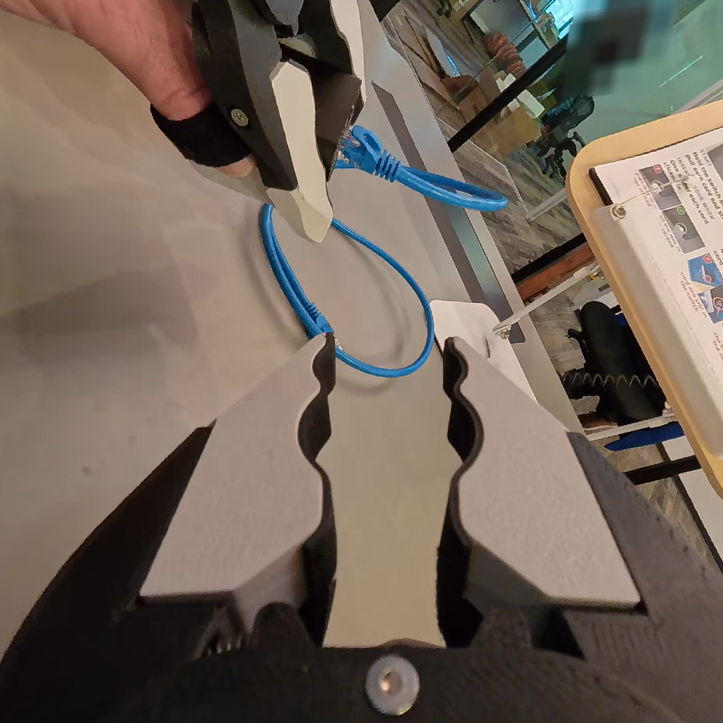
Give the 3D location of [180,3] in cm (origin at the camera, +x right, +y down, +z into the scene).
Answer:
(-5.3, -10.7, 14.3)

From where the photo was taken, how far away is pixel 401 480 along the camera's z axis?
11.80 inches

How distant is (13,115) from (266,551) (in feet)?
0.860

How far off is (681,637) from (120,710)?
0.225ft

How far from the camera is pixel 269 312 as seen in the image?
28.5 centimetres

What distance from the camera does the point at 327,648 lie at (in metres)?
0.051

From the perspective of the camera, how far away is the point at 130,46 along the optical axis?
0.469 ft

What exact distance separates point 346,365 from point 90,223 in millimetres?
166

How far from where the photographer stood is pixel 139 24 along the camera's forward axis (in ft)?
0.459

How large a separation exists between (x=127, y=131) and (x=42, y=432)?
18.7cm

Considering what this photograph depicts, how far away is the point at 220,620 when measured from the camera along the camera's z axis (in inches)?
2.37

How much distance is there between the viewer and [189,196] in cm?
28.2

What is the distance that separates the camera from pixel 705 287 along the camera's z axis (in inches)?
13.38

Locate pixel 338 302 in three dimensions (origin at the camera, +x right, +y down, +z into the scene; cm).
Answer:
(-1.5, -4.2, 34.0)

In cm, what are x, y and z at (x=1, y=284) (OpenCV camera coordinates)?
(-14.3, -3.0, 19.0)

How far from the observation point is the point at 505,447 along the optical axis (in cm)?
8.6
